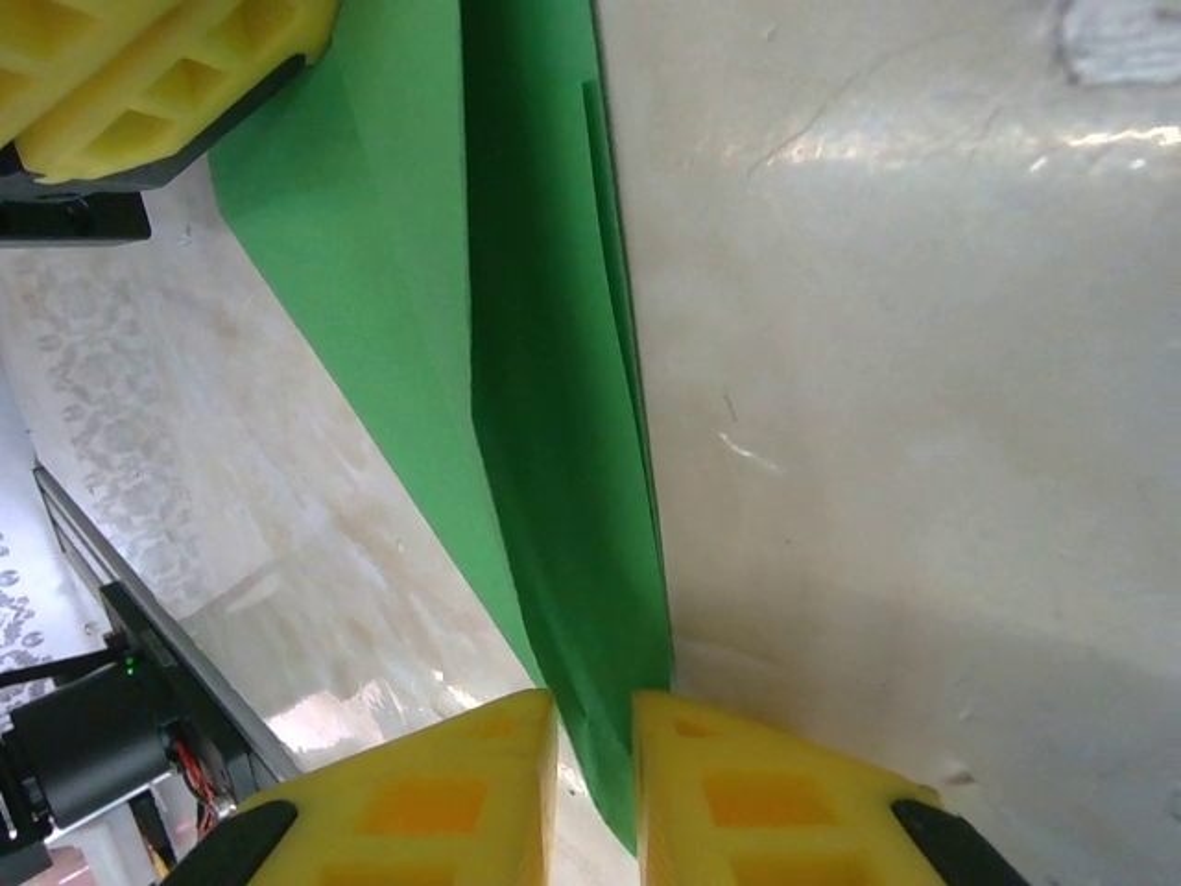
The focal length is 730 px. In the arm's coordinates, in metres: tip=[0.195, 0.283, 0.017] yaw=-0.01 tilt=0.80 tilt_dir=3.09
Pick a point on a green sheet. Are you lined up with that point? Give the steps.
Green sheet: at (419, 194)
Where the gripper would land if lowered vertically: (623, 704)
Error right in the picture ≈ -0.032 m
Error up in the picture ≈ 0.063 m
Picture right, in the arm's axes = (cos(yaw), sin(yaw)) = (cos(-0.01), sin(-0.01)) = (1.000, -0.010)
Picture up, in the arm's axes = (-sin(yaw), cos(yaw)) = (0.010, 1.000)
Move = error right * picture right + error up * picture up = -0.032 * (1.000, -0.010) + 0.063 * (0.010, 1.000) = (-0.031, 0.063) m
Goal = tip + move = (0.195, 0.283) + (-0.031, 0.063) = (0.164, 0.346) m
Distance to move = sqrt((-0.031)^2 + 0.063^2) = 0.070 m
Lined up (within 0.02 m)? 0.070 >= 0.02, so no
